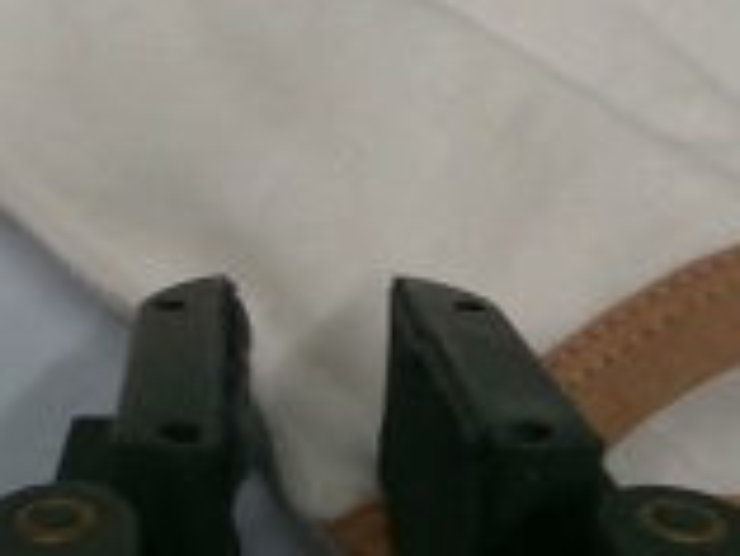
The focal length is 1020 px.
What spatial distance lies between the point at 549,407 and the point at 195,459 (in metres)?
0.03

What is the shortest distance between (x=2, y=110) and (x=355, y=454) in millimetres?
62

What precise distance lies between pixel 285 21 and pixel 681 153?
56mm

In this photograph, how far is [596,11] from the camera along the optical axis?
0.16m

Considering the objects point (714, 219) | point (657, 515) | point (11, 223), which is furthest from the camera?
point (714, 219)

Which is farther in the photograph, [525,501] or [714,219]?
[714,219]

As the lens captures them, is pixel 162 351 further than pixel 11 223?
No

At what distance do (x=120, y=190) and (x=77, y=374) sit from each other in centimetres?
2.4

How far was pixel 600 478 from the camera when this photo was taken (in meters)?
0.08

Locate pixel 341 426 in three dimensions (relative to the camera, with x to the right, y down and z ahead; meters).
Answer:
(-0.003, 0.016, 0.112)

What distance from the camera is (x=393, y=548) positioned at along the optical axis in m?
0.10

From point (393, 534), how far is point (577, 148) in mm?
64

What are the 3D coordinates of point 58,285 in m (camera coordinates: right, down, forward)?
(-0.036, 0.001, 0.113)

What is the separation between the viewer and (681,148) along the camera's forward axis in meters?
0.15

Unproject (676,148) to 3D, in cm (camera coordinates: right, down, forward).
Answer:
(4.0, -1.7, 14.5)

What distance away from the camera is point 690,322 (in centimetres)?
12.6

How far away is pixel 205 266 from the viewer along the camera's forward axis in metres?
0.12

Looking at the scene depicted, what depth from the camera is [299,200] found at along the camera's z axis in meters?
0.13

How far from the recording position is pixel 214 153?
0.13 meters

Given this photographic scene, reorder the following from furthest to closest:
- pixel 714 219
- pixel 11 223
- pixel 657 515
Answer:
pixel 714 219 > pixel 11 223 > pixel 657 515

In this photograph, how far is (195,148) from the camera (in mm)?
126

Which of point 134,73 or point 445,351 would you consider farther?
point 134,73
